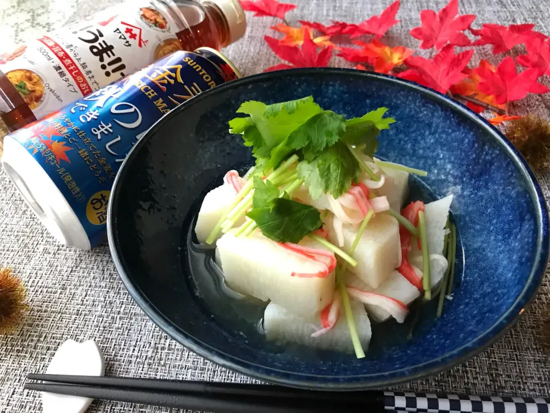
The physical length of the white yam cube at (274, 273) comes to roughly 57 millimeters.
The camera depth at the red maple leaf decoration at (438, 69) is 399 millimeters.
The true width of the white yam cube at (274, 273) is 34 millimeters.
